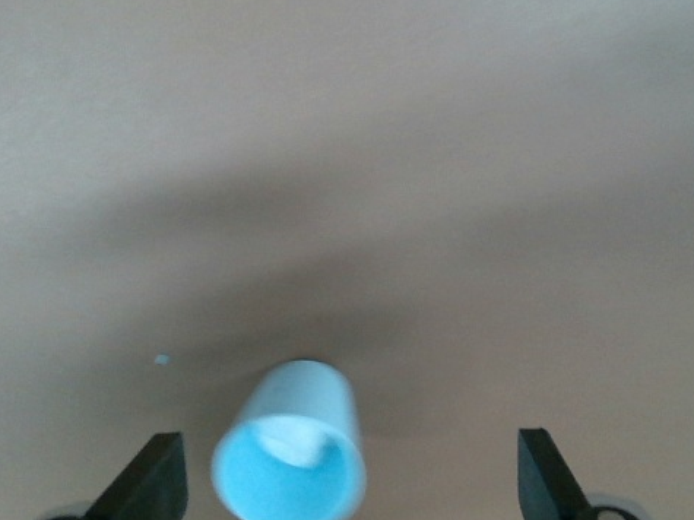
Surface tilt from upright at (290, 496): 19°
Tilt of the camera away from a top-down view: 19°
